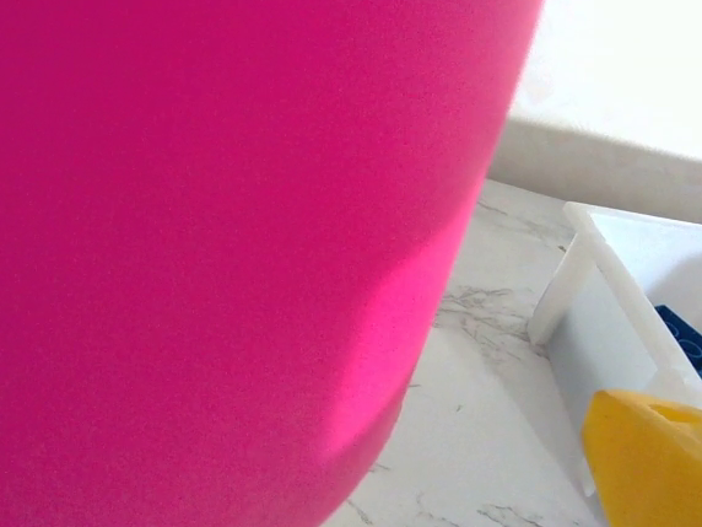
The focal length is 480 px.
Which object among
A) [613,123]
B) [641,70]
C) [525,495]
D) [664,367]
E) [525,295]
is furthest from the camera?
[613,123]

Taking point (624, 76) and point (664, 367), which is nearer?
point (664, 367)

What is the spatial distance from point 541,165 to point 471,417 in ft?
1.005

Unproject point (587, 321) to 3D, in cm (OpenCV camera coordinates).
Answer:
(12.4, 3.0, 25.6)

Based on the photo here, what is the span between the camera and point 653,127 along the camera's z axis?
421 millimetres

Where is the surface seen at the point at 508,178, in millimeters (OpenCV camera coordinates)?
(156, -84, 479)

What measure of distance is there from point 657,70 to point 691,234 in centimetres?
19.8

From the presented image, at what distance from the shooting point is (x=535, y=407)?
9.92 inches

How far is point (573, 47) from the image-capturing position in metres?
0.402

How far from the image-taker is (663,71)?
15.62 inches

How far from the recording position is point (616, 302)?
0.225 m

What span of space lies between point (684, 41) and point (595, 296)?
27.0 cm

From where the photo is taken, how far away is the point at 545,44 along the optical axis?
0.408 meters

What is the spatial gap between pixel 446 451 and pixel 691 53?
377 mm

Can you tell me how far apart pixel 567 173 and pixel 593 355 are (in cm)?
26.7

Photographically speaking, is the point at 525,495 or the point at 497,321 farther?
the point at 497,321

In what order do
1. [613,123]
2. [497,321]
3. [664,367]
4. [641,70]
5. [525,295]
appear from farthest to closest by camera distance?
1. [613,123]
2. [641,70]
3. [525,295]
4. [497,321]
5. [664,367]

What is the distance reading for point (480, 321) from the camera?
11.76 inches

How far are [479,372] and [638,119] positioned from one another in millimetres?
302

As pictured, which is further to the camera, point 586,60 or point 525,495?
point 586,60

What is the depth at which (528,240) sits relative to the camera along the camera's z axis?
0.387 meters

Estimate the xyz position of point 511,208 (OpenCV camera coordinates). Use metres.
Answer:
(0.140, -0.048, 0.425)

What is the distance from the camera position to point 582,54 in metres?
0.403
